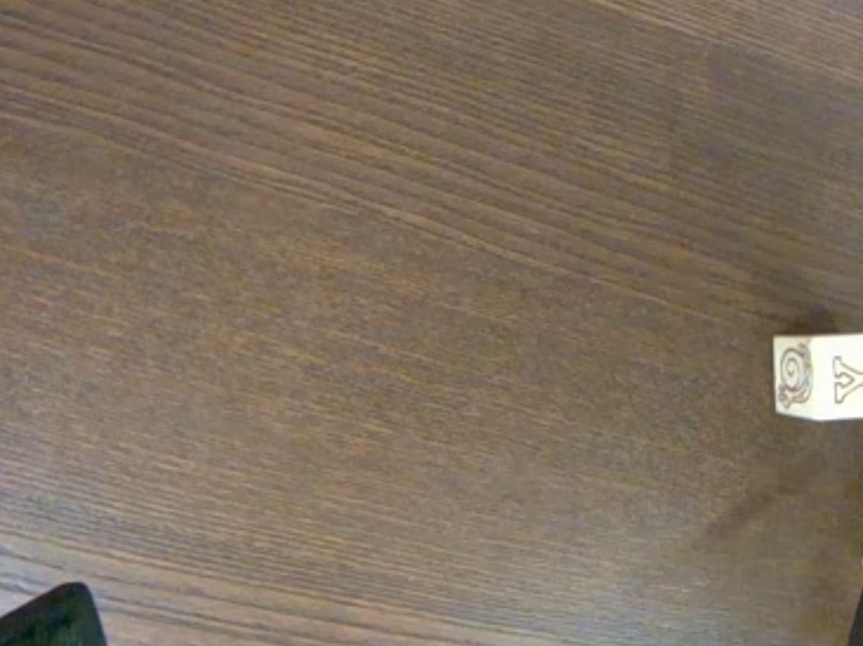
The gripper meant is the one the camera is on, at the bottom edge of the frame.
how far do I still have to push forward to be even with the pale block @ 835,385
Answer: 6.7 inches
Is the pale block @ 835,385 further left than the gripper is? (yes/no)
Answer: no
